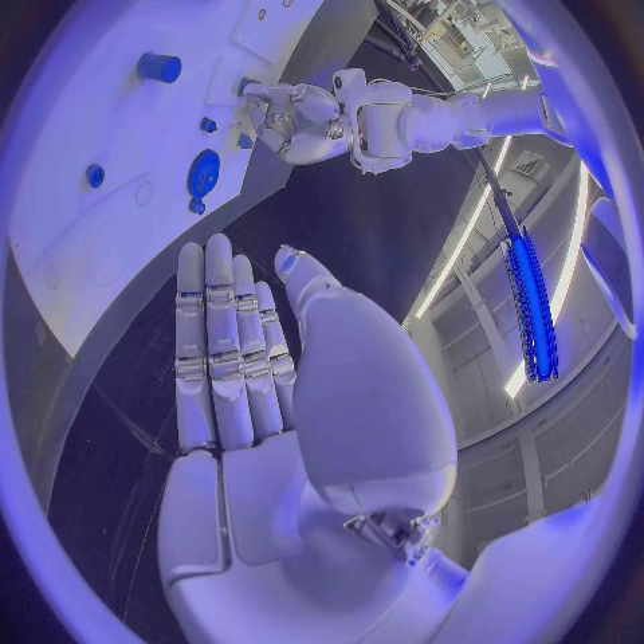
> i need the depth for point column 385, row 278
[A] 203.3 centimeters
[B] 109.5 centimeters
[B]
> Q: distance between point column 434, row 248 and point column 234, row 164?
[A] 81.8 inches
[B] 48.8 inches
[B]
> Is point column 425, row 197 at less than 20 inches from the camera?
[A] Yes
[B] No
[B]
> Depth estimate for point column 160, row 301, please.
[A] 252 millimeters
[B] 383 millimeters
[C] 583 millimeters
[C]
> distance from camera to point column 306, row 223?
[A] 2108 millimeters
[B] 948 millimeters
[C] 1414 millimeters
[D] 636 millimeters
[B]
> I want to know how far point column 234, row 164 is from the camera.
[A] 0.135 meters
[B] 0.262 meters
[B]
